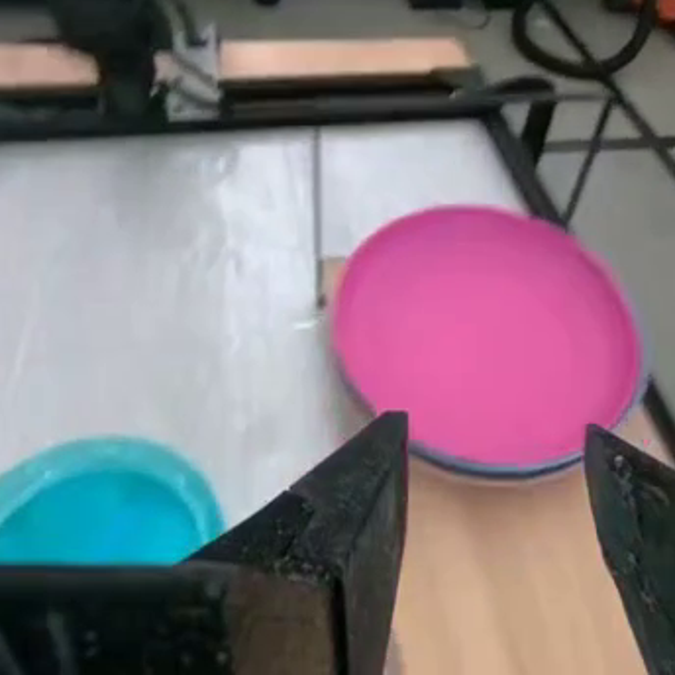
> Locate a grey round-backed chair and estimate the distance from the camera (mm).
No grey round-backed chair in view, so I can't say.
